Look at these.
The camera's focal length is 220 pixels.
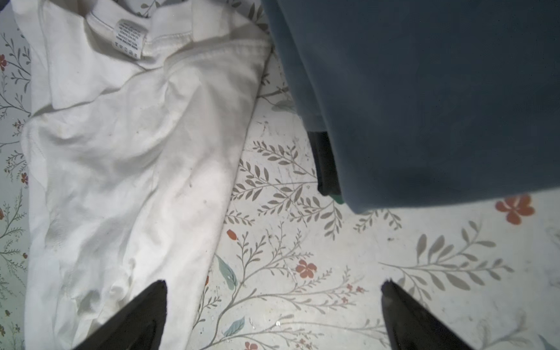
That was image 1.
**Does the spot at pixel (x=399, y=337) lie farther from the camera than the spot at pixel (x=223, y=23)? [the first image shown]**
No.

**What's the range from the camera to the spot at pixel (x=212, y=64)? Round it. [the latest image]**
15 cm.

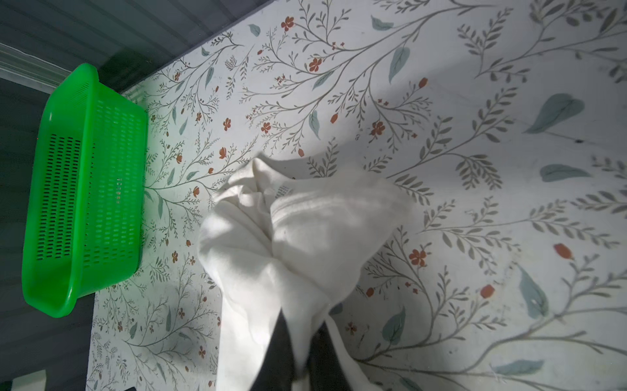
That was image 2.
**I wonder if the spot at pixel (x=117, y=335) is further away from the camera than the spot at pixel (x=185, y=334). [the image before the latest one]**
No.

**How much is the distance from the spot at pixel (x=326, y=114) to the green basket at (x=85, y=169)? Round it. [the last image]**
35 cm.

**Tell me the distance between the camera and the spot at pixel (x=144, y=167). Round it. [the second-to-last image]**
19 cm.

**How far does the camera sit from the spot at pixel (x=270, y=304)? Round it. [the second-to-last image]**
18 cm.

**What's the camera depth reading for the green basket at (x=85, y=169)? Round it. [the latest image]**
32 cm.

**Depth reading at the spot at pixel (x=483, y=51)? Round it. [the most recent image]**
17 cm.

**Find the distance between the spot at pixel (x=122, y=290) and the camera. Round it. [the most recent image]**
42 cm.

